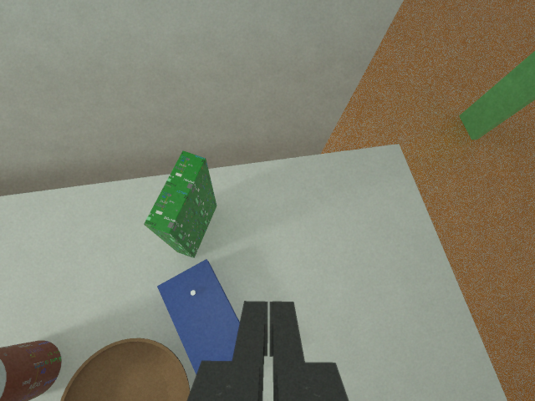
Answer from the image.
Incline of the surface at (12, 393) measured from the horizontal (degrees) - 90 deg
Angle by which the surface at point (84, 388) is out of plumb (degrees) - 48 deg
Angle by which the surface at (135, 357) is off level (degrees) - 28 deg
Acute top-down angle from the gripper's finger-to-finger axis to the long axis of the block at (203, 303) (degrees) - 59 deg
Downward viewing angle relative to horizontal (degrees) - 68 deg
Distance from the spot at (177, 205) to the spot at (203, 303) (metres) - 0.177 metres
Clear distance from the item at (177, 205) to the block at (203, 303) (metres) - 0.019 metres
